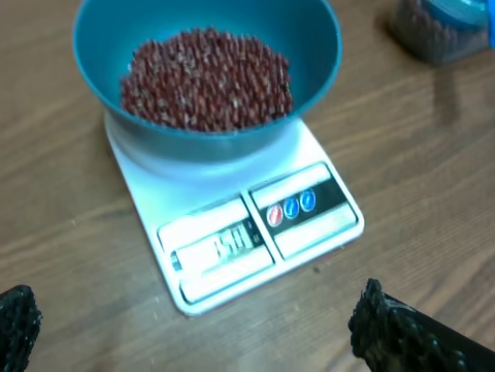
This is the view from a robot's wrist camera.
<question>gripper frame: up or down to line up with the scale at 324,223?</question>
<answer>down</answer>
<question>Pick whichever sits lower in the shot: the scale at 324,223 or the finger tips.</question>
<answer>the finger tips</answer>
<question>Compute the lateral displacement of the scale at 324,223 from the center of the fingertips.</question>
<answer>9 centimeters to the right</answer>
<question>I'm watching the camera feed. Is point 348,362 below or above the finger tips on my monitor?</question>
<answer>below</answer>
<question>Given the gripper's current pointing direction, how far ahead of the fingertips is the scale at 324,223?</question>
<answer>14 centimeters</answer>
